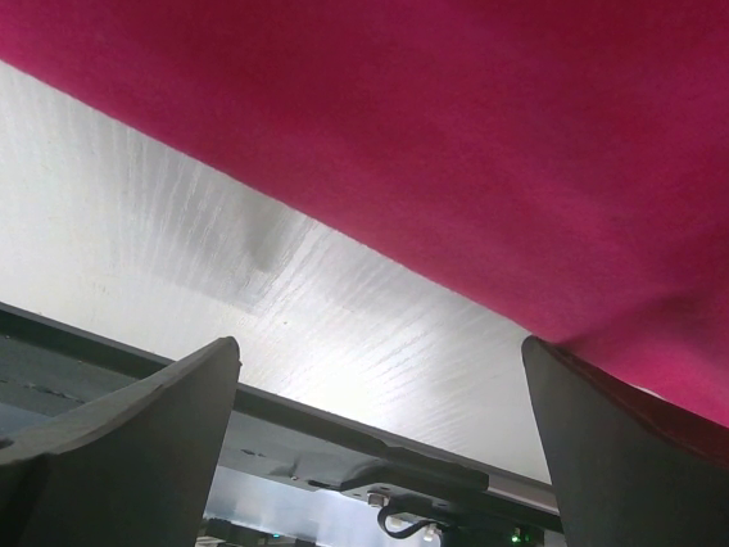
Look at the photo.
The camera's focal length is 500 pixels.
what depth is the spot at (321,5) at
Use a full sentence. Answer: The distance from the camera to the spot at (321,5) comes out to 7.0 centimeters.
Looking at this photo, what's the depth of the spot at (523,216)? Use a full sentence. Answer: In this image, the depth of the spot at (523,216) is roughly 9.5 centimeters.
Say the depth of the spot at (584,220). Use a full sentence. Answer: The camera sees the spot at (584,220) at a depth of 9.1 centimeters.
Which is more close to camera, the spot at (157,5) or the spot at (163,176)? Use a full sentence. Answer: Of the spot at (163,176) and the spot at (157,5), the one nearer the lens is the spot at (157,5).
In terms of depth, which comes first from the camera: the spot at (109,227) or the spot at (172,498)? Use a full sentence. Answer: Between the spot at (109,227) and the spot at (172,498), the lens is nearest to the spot at (172,498).
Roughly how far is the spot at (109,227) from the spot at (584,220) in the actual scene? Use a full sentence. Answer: The straight-line distance between the spot at (109,227) and the spot at (584,220) is 11.7 centimeters.
